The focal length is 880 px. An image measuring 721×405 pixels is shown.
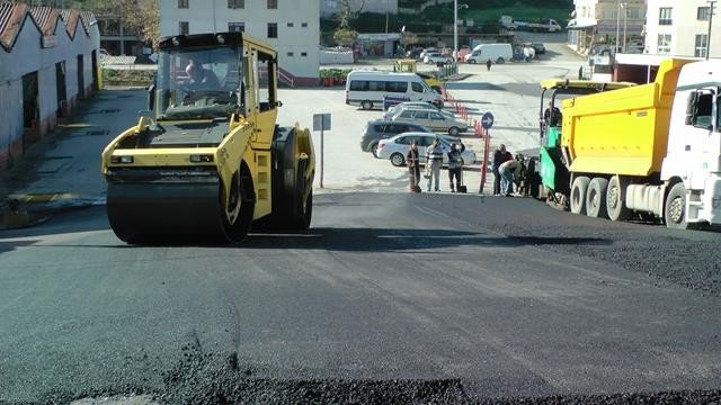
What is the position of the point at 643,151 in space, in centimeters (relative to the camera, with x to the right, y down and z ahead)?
(571, -103, 1766)

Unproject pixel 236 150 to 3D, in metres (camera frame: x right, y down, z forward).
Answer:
(-1.63, -0.69, 11.50)

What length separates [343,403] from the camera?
533 cm

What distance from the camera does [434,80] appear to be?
2559 inches

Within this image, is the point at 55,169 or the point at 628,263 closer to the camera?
the point at 628,263

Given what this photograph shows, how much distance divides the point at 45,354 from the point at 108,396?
1.07 meters

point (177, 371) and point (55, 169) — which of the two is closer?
point (177, 371)

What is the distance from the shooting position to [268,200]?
1310cm

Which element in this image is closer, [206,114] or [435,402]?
[435,402]

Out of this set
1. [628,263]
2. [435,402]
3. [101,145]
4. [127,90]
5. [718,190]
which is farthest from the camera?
[127,90]

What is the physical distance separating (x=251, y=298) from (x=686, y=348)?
382 centimetres

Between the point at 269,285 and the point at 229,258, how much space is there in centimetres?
200

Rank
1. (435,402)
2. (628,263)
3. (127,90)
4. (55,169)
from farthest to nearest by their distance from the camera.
(127,90) → (55,169) → (628,263) → (435,402)

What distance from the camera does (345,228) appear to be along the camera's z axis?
15672 mm

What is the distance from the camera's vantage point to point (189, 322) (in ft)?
23.5

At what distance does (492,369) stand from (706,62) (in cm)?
1159

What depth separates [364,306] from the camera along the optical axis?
25.5ft

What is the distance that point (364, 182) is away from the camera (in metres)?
33.4

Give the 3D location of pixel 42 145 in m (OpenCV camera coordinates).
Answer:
(-13.88, -2.48, 38.19)

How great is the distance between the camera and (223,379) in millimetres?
5621

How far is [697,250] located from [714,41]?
64.6 metres

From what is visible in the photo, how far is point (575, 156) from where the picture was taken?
22172mm

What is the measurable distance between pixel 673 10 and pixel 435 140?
4899 cm
